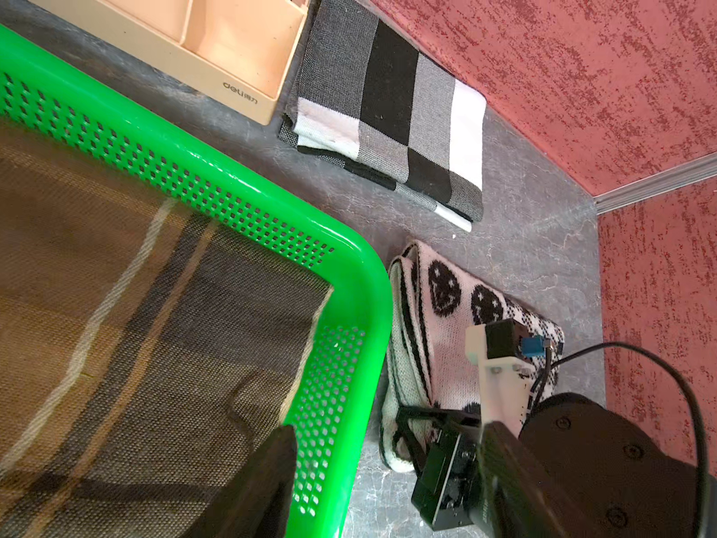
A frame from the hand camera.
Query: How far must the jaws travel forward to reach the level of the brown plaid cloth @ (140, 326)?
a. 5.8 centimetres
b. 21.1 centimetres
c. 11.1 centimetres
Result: c. 11.1 centimetres
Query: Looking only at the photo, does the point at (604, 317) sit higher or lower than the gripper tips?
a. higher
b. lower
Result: a. higher
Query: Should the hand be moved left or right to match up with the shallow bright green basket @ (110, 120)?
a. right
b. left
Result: b. left
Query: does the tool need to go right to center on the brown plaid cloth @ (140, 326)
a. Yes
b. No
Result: b. No
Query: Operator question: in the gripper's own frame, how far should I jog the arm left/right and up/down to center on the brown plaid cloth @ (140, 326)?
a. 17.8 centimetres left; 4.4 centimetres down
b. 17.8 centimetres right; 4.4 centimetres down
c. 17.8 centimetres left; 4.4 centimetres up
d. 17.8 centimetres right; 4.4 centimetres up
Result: a. 17.8 centimetres left; 4.4 centimetres down
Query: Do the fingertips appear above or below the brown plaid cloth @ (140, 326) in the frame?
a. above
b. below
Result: b. below
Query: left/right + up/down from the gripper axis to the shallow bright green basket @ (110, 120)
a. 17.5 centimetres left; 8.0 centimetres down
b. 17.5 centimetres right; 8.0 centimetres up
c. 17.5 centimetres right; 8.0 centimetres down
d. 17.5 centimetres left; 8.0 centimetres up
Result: d. 17.5 centimetres left; 8.0 centimetres up
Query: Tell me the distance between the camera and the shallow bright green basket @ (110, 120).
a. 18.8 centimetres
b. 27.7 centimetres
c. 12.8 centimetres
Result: a. 18.8 centimetres
